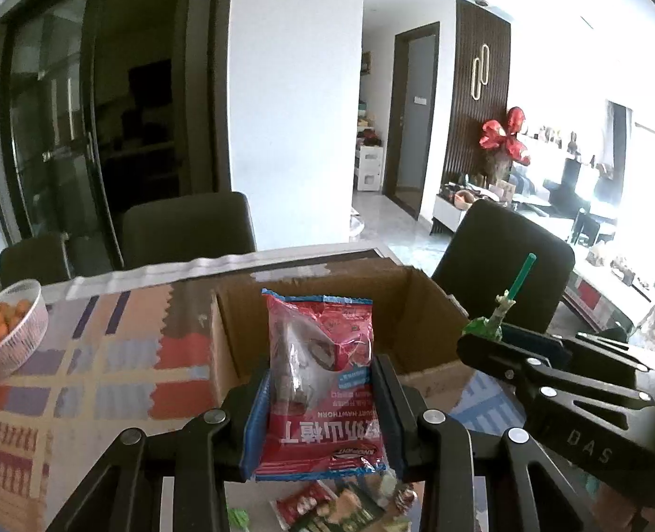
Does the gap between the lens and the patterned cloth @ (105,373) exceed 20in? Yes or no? no
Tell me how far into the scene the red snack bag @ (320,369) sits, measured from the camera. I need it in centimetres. 10.9
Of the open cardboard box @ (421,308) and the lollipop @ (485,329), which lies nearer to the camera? lollipop
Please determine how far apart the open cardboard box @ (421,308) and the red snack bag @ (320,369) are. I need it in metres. 0.247
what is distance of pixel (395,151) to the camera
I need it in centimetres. 334.1
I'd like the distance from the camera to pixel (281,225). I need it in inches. 56.6
